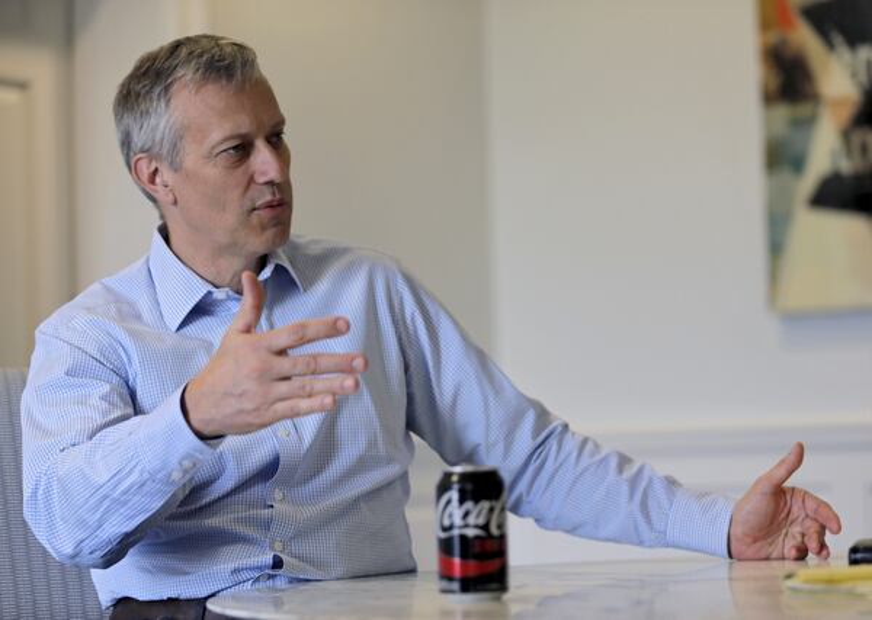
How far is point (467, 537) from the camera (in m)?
2.725
